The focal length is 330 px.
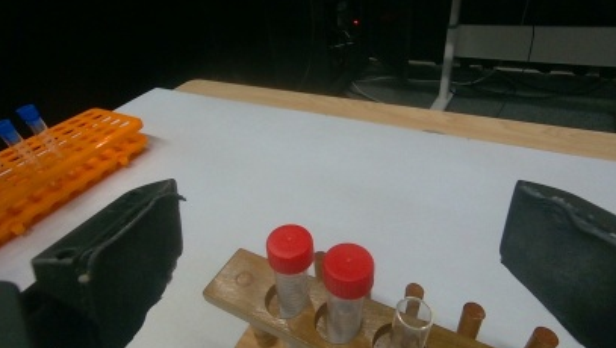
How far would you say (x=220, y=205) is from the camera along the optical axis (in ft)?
1.202

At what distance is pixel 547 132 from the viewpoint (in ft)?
1.423

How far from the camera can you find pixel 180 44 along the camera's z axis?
4.852ft

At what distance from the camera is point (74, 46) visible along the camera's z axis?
107.0cm

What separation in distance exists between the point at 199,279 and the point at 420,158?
27.4cm

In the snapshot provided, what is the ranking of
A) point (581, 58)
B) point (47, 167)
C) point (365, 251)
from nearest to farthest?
point (365, 251), point (47, 167), point (581, 58)

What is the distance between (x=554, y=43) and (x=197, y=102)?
153.9 cm

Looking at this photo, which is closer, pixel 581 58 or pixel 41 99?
pixel 41 99

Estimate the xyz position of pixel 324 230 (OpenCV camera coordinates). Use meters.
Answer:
(0.016, 0.055, 0.319)

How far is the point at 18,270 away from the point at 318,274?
317 millimetres

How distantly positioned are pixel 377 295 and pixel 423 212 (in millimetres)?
104

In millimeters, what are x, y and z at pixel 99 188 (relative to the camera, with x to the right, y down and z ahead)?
(-269, 19, 420)

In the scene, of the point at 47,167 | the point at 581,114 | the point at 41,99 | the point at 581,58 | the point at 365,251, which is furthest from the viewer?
the point at 581,114

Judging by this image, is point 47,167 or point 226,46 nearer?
point 47,167

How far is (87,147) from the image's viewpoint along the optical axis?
0.408 meters

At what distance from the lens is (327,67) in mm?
1711

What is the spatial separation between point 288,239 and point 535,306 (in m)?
0.208

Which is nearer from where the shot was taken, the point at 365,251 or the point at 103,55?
the point at 365,251

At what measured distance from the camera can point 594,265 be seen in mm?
64

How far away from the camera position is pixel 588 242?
6.5 centimetres

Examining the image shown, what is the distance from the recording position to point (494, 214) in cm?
31.0

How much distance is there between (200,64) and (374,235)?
1548 mm

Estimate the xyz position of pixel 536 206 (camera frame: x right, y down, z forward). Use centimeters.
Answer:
(5.3, 0.8, 7.6)
